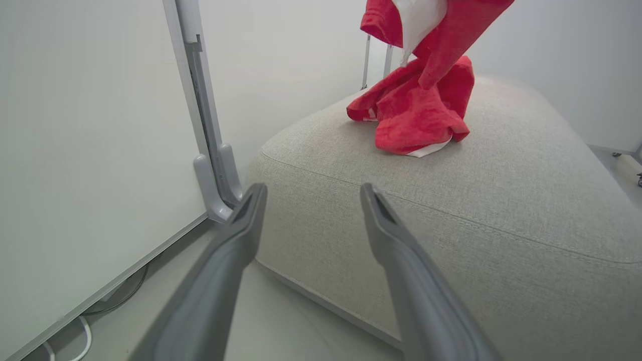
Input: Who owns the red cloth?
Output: I can't tell who owns the red cloth from this photo.
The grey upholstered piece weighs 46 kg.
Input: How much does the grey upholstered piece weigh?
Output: The grey upholstered piece weighs 46 kg.
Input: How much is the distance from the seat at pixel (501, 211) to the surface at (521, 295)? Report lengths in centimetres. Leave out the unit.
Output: 8.5
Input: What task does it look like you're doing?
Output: Probably picking up or handling cloth
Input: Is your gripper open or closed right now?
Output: My gripper is open, with a gap between its two fingers.
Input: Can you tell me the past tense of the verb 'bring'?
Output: The past tense of 'bring' is 'brought'.
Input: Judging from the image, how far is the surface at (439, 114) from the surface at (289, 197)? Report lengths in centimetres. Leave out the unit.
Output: 23.0
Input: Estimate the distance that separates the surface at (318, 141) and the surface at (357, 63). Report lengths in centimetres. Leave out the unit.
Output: 107.1
